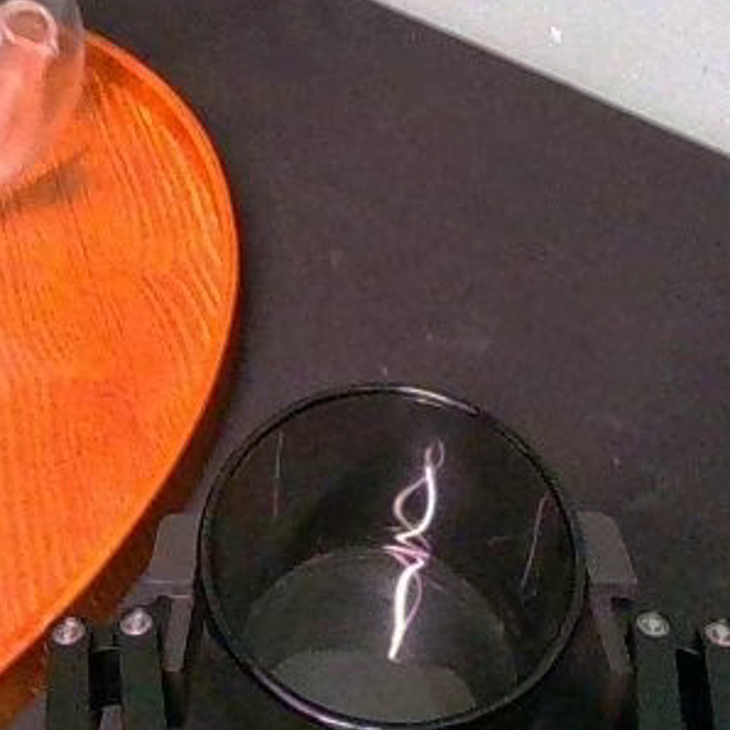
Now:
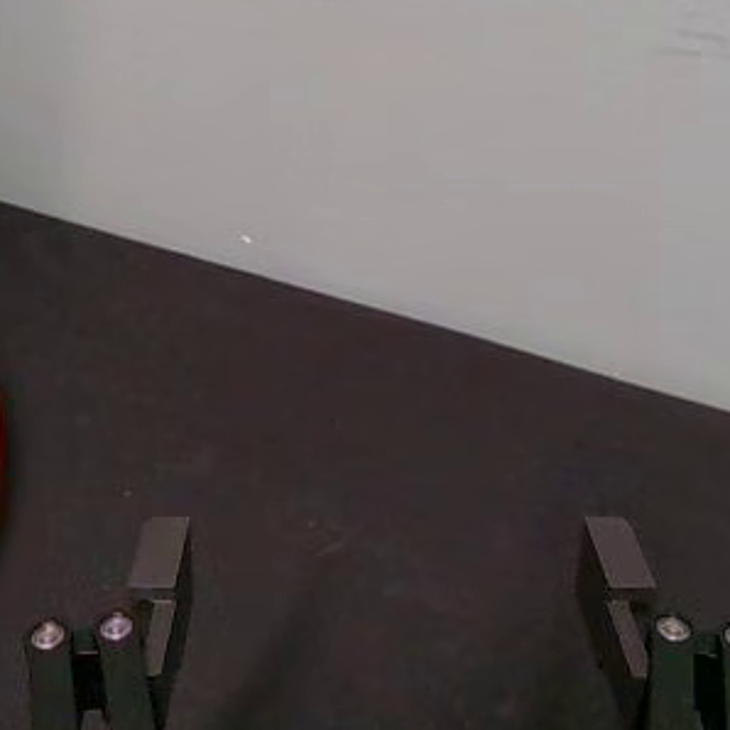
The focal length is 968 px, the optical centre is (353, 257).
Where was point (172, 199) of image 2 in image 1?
out of view
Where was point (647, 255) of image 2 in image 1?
out of view
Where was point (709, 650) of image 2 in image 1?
on the gripper
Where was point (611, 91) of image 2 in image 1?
out of view
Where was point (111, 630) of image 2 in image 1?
on the gripper
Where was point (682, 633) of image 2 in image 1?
on the gripper
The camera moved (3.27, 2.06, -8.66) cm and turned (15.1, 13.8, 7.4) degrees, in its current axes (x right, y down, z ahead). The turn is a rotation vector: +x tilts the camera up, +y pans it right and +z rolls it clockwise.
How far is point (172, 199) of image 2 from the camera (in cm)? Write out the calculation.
In image 1: out of view, so can't triangulate
Depth by eye: about 49.2 cm
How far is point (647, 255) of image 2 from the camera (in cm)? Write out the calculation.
In image 1: out of view, so can't triangulate
Depth by eye: about 39.5 cm
